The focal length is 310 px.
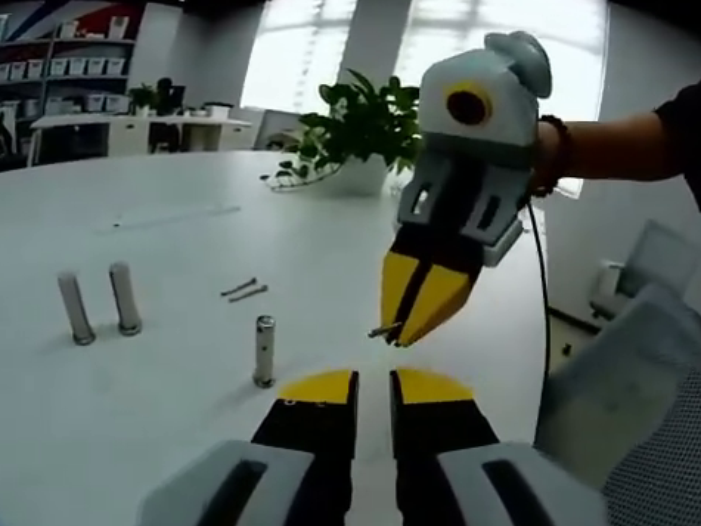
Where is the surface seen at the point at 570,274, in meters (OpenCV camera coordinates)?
(1.661, 0.123, 1.958)

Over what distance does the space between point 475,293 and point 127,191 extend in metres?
0.698

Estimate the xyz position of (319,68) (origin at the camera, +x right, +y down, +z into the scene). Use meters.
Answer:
(-0.373, -2.139, 2.989)

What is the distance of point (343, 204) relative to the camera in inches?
29.64

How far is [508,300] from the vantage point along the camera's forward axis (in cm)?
45.2

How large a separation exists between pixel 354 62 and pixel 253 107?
178.1cm

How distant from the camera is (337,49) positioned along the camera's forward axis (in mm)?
2806

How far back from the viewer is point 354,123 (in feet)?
2.558

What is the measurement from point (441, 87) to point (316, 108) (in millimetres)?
3399

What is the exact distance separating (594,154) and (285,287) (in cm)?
36.0

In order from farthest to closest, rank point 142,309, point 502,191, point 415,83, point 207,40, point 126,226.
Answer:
point 207,40 > point 415,83 > point 126,226 > point 142,309 > point 502,191

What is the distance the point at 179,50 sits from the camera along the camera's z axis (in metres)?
3.716

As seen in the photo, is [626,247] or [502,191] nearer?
[502,191]

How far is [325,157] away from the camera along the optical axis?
31.31 inches

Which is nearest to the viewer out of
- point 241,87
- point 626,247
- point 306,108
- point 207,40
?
point 626,247

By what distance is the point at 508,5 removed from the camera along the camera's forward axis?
169.2 centimetres

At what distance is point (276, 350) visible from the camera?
270 mm

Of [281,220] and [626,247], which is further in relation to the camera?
[626,247]

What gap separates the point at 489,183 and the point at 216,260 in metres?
0.339

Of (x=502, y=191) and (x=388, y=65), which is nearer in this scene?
(x=502, y=191)

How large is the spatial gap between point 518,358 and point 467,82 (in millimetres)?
308

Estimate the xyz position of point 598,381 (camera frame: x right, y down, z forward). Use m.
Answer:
(0.241, 0.126, 0.222)

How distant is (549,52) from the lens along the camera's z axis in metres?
1.649
